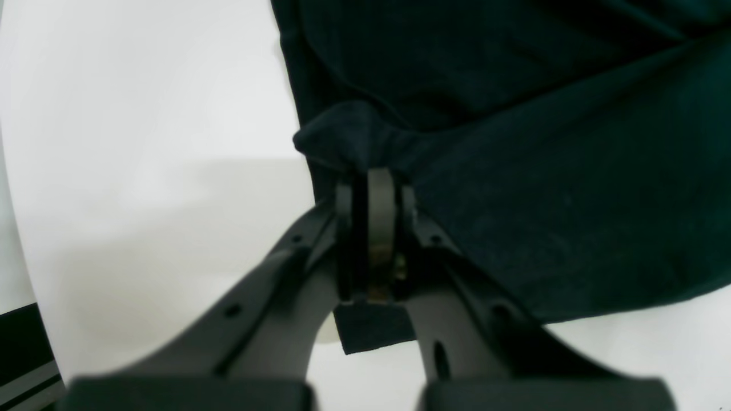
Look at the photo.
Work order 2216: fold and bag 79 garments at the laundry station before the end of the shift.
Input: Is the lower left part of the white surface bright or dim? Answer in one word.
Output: Bright
Input: what is distance of the spot at pixel (587, 57) to the camera
(Unit: millimeters) Leave out the unit.
Output: 151
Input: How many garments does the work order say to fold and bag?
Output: 79 garments
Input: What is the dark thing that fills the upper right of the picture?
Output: A piece of dark cloth
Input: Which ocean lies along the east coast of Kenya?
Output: The Indian Ocean
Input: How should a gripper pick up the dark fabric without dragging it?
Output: Pinch a raised fold firmly and lift it slowly straight up.
Input: Depth estimate for the t-shirt at (542, 172), please. (Unit: millimeters) Leave out the unit.
Output: 161
